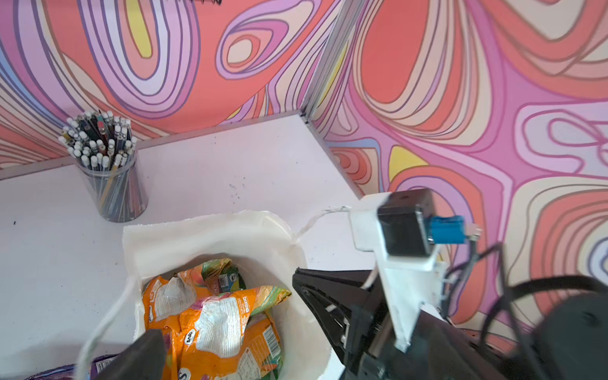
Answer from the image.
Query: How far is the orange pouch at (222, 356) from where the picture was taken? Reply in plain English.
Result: Seen from the camera, the orange pouch at (222, 356) lies at a depth of 0.28 m.
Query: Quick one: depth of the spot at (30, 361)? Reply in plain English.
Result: The camera's distance to the spot at (30, 361) comes out to 0.35 m.
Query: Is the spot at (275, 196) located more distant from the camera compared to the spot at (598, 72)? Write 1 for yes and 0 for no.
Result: 1
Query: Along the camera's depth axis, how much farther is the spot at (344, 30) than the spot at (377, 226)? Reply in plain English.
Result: The distance from the camera to the spot at (344, 30) minus the distance to the spot at (377, 226) comes out to 0.52 m.
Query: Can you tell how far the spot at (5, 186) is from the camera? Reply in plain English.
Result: The distance from the camera to the spot at (5, 186) is 0.44 m.
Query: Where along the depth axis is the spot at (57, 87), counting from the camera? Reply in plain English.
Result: In this image, the depth of the spot at (57, 87) is roughly 0.43 m.
